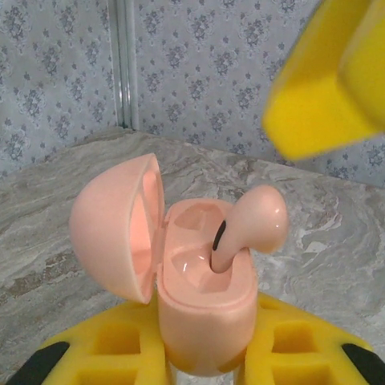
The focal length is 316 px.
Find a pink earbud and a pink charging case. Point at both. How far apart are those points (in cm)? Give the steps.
Pink earbud: at (256, 220), depth ≈ 6.3 cm
Pink charging case: at (204, 321), depth ≈ 5.6 cm
Offset across the image ≈ 2.0 cm
Depth offset = 6.3 − 5.6 = 0.7 cm
Total distance = √(offset across the image² + depth offset²) = √(2.0² + 0.7²) = 2.1 cm
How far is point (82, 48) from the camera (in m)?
0.65
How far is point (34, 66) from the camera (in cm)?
55.6
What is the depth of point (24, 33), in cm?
52.3
